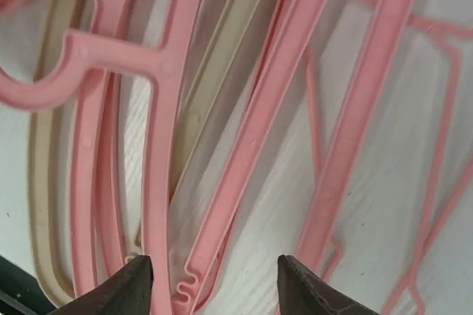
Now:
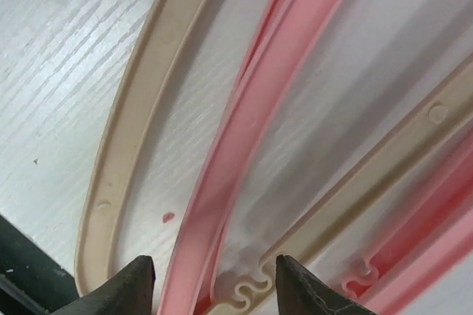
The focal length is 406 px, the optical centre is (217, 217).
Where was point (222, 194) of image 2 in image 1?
[103, 205]
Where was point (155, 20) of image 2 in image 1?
[44, 117]
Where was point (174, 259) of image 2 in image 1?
[91, 255]
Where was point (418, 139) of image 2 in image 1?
[211, 139]
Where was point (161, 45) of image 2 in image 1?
[51, 129]
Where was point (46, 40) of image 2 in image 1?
out of view
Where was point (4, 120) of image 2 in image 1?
out of view
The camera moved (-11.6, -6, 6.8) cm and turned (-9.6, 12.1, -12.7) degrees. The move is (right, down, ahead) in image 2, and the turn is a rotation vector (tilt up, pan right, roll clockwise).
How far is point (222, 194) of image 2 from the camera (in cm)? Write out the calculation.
Match in image 1: (103, 205)
Lens distortion: small
Corrected for the turn = (103, 205) rotated by (9.6, -12.1, 12.7) degrees = (14, 94)
Disparity in x = 14 - 222 = -208 px
Pixels from centre = 14 - 217 = -203 px
Depth = (focal length × move right - pixels from centre × move ahead) / disparity = (406 × (-11.6) - (-203) × 6.8) / (-208) = (-4709.6 - (-1380.4)) / (-208) = -3329.2 / (-208) = 16.0 cm
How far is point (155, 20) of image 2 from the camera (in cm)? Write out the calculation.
Match in image 1: (44, 117)
Lens distortion: small
Corrected for the turn = (44, 117) rotated by (9.6, -12.1, 12.7) degrees = (-45, -31)
Disparity in x = -45 - 155 = -200 px
Pixels from centre = -45 - 217 = -262 px
Depth = (focal length × move right - pixels from centre × move ahead) / disparity = (406 × (-11.6) - (-262) × 6.8) / (-200) = (-4709.6 - (-1781.6)) / (-200) = -2928 / (-200) = 14.6 cm
